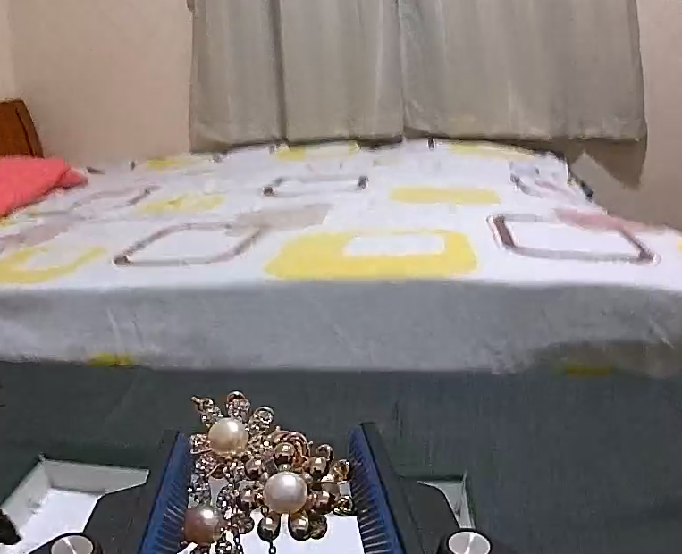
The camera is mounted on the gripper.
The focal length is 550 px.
### Range to the surface at column 593, row 267?
About 0.60 m

### Estimate depth: the surface at column 237, row 124.
About 1.95 m

### What's the front-to-back distance from the surface at column 661, row 2 to the surface at column 32, row 22, relative to the camera?
About 0.35 m

### What's the distance from my viewpoint to the surface at column 157, row 143?
About 2.08 m

### How far back from the lens is the surface at column 116, row 87?
About 2.02 m

### Does the surface at column 178, row 277 sit beyond the 0.5 m mark from the camera? (yes/no)
Yes

### Calculate the distance from the surface at column 116, row 87 to the surface at column 32, row 22.
About 0.55 m

